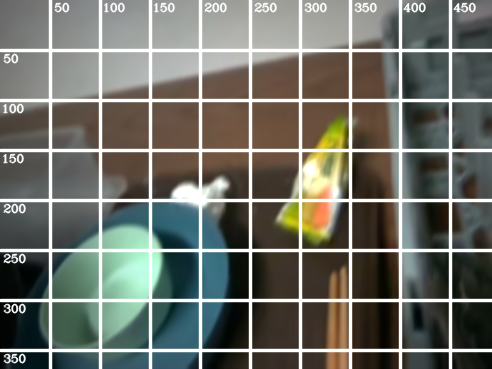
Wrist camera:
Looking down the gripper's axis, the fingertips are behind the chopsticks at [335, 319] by 15.5 centimetres.
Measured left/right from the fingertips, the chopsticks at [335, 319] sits 8.4 centimetres to the right.
